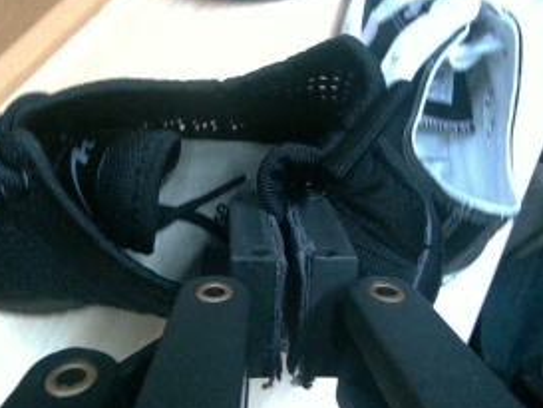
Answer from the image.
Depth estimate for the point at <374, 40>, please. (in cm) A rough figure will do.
25
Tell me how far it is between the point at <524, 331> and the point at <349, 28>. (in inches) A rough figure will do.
9
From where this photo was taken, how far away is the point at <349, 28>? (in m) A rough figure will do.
0.28
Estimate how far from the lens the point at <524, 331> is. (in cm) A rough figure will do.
28
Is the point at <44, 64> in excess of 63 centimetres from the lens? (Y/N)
N
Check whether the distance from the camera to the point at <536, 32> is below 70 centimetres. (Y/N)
Y
